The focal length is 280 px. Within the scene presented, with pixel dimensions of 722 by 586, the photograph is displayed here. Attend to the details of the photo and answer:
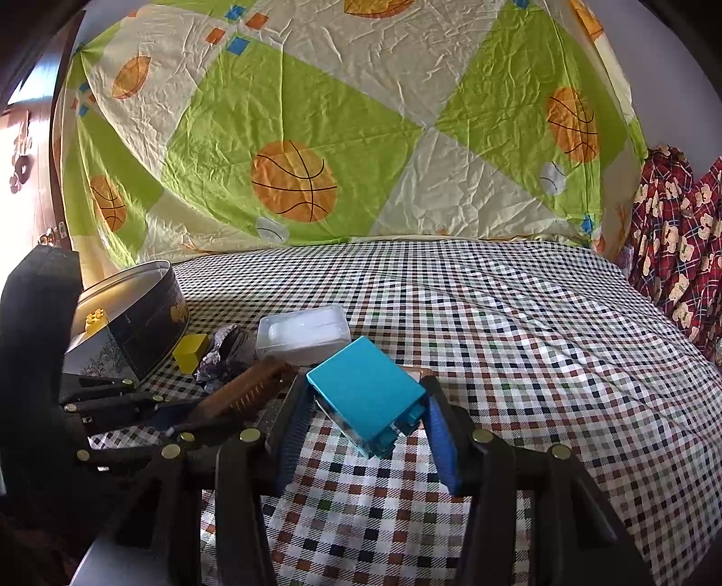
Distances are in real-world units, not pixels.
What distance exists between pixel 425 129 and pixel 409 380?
43.7cm

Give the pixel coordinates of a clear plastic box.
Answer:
(305, 334)

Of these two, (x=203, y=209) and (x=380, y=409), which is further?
(x=203, y=209)

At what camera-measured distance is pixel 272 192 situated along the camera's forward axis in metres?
0.45

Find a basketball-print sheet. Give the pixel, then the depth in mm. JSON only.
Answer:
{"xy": [339, 135], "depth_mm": 393}

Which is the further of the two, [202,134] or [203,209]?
[203,209]

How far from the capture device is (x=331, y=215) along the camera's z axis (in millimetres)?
473

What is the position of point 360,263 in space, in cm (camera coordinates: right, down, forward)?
(-0.5, -7.0, 41.4)

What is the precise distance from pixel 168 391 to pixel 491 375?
0.27 meters

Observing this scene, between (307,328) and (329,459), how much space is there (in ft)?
0.38

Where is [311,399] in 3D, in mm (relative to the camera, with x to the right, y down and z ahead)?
(-22, 36, 107)

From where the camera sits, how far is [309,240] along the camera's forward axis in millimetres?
512

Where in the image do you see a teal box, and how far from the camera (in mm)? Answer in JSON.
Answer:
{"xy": [368, 399], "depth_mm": 100}

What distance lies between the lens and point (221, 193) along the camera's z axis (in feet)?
1.47

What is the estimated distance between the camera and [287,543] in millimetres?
97

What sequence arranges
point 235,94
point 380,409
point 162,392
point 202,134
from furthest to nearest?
point 202,134
point 235,94
point 162,392
point 380,409

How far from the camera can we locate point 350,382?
105 mm

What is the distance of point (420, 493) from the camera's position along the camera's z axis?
120 mm

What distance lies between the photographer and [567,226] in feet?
1.38

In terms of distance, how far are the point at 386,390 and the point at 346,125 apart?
43.9 centimetres

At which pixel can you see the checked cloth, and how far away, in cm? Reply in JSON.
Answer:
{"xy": [519, 361], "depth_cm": 20.1}
